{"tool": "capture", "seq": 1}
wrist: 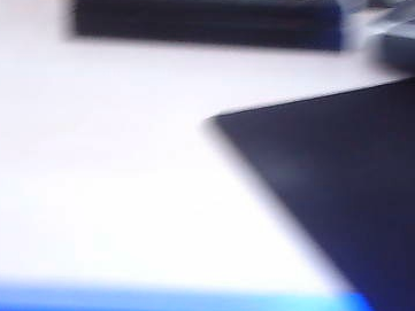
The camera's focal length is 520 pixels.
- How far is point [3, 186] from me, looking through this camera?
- 32.9 centimetres.
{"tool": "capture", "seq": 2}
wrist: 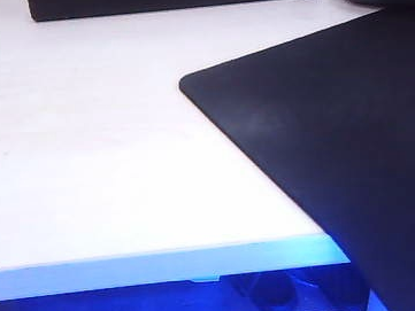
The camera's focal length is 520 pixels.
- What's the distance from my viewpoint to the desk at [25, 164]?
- 33.2 centimetres.
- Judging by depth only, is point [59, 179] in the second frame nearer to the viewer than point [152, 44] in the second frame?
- Yes.
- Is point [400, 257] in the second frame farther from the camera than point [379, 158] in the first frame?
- No.
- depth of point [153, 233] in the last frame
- 27.9 centimetres.
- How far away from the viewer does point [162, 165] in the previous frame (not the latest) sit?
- 35.4 centimetres.
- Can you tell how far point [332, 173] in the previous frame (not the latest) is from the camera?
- 35.3 centimetres.
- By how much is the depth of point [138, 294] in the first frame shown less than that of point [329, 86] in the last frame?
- 10.0 centimetres.
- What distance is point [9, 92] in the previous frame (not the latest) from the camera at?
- 42.2 centimetres.
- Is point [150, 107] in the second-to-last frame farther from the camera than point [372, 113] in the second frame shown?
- Yes.
